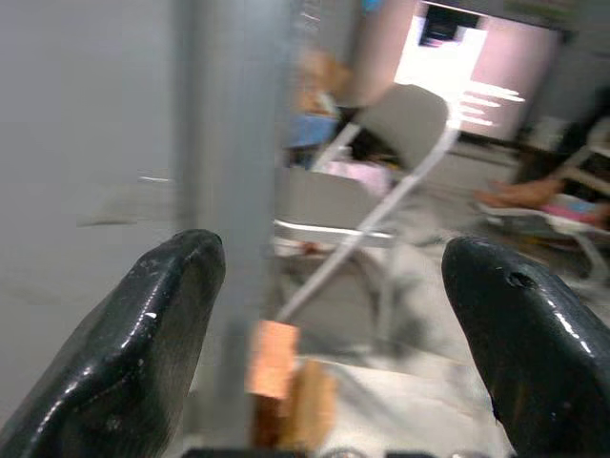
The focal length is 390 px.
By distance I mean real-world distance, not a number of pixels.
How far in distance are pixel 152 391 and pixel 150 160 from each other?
0.423 feet

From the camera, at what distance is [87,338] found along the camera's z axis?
2.37 inches

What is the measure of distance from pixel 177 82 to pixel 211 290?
0.099 m

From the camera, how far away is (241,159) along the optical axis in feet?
0.562

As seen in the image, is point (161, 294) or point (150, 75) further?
point (150, 75)

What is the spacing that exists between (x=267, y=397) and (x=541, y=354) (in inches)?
30.98

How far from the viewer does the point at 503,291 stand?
2.90 inches

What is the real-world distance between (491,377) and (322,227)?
2.835 ft

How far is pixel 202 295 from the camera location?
0.086 metres

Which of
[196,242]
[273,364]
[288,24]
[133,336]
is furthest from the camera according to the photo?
[273,364]

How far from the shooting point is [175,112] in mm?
160

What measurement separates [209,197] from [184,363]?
116mm

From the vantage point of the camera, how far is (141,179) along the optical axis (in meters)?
0.174

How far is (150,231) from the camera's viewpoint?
7.41 inches

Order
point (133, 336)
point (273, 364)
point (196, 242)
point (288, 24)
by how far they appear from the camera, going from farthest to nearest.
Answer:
point (273, 364) > point (288, 24) > point (196, 242) > point (133, 336)

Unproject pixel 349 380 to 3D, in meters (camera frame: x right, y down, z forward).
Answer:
(0.118, 0.419, 1.077)

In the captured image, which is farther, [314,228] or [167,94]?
[314,228]

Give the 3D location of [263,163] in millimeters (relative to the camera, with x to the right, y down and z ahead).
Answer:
(-20, -30, 174)

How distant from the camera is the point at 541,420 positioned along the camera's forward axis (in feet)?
0.213

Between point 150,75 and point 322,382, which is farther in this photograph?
point 322,382

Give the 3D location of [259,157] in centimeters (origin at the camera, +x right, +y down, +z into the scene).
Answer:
(-2.1, -3.2, 17.2)

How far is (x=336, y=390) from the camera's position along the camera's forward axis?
1.040m
